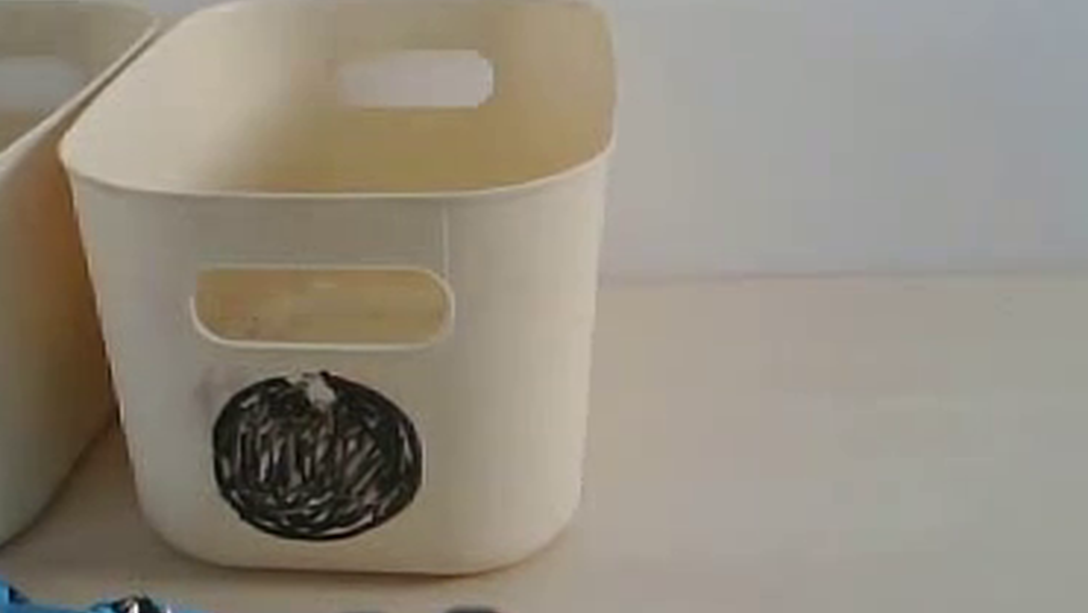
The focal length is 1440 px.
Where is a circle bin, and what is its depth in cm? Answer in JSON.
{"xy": [362, 321], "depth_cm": 63.7}
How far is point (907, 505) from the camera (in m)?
0.520
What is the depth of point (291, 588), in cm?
48.9
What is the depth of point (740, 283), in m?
0.693
